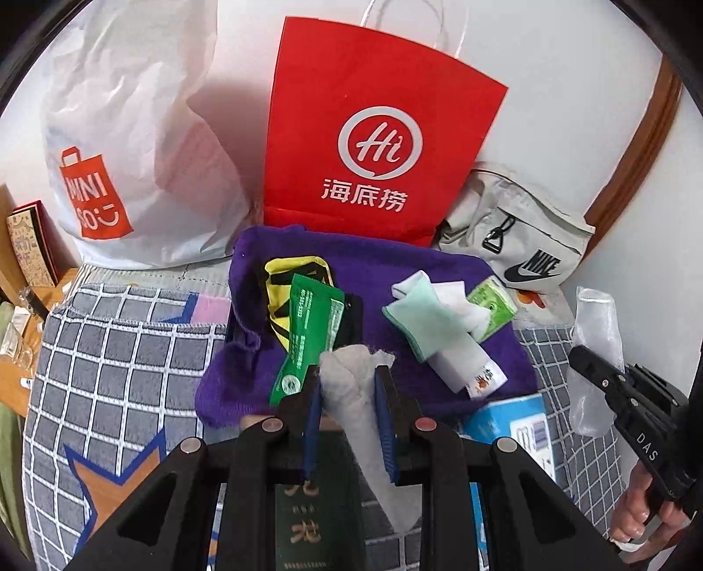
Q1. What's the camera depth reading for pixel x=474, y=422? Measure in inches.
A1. 9.0

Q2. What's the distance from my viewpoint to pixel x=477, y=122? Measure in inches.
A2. 8.2

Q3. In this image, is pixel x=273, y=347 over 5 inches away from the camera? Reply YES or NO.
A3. YES

